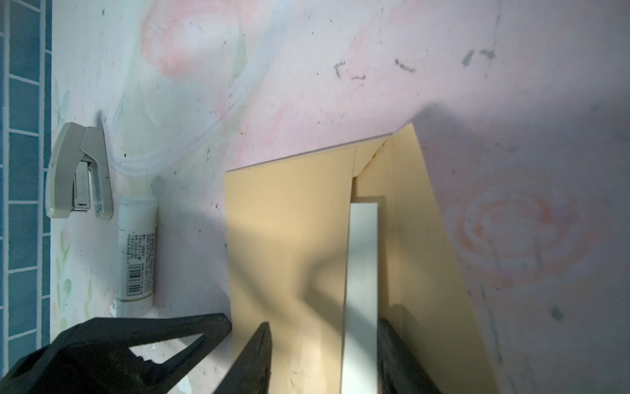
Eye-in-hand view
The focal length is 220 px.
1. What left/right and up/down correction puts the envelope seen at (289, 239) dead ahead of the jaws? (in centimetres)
left 1.5, then up 1.9
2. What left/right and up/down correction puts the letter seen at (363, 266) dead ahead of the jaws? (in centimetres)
right 1.9, then up 2.3
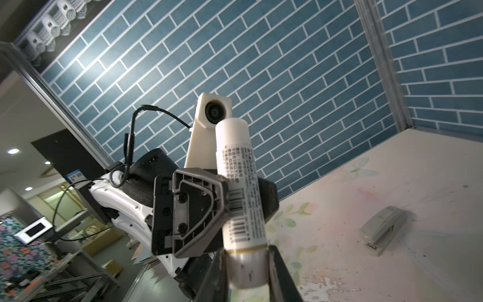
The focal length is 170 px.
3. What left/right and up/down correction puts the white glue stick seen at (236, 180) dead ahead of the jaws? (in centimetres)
left 0.4, then up 3.2
